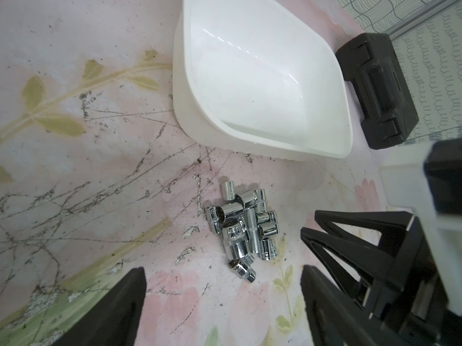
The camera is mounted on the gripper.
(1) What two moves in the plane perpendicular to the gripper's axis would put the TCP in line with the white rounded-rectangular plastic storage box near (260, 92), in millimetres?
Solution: The sideways and vertical offset from the gripper's axis to the white rounded-rectangular plastic storage box near (260, 92) is 51 mm right and 55 mm up.
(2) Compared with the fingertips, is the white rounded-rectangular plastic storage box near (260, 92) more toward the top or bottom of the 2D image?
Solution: The white rounded-rectangular plastic storage box near (260, 92) is closer to the top edge than the fingertips.
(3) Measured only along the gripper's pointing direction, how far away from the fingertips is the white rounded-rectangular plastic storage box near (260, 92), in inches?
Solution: Moving straight along its axis, the tool tip reaches the level of the white rounded-rectangular plastic storage box near (260, 92) after 8.8 in.
